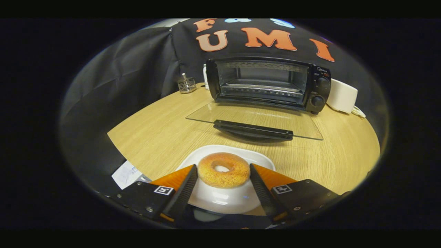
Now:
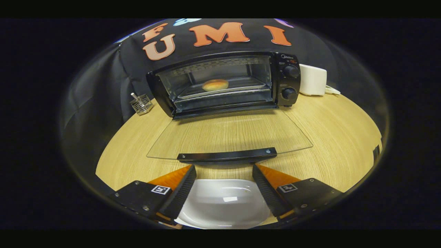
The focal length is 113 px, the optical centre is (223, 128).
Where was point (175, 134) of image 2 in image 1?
[213, 111]
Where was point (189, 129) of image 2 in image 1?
[226, 110]
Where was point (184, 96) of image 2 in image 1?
[231, 84]
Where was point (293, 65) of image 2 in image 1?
[326, 78]
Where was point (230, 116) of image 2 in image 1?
[264, 109]
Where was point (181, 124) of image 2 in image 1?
[219, 105]
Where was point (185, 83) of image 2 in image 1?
[232, 76]
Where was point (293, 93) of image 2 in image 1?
[321, 101]
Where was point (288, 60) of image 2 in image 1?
[322, 72]
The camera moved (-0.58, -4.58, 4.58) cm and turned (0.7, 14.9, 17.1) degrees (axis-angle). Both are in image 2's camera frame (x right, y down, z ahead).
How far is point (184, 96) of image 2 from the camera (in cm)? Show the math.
Match in image 1: (231, 84)
Lens distortion: too large to triangulate
Estimated depth: about 27.5 cm
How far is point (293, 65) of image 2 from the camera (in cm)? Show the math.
Match in image 1: (326, 78)
Lens distortion: too large to triangulate
Estimated depth: about 17.5 cm
